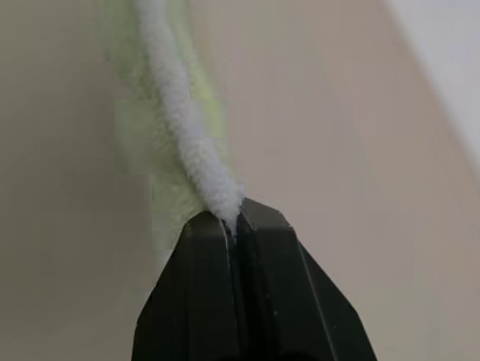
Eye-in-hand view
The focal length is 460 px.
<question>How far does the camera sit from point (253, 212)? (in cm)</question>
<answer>8.2 cm</answer>
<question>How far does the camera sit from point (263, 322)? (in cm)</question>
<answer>6.3 cm</answer>
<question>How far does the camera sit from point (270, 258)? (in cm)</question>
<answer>7.0 cm</answer>
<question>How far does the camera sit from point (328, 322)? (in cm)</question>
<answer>6.4 cm</answer>
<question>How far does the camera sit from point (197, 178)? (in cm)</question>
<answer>8.7 cm</answer>
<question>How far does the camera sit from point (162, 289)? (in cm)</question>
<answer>6.8 cm</answer>
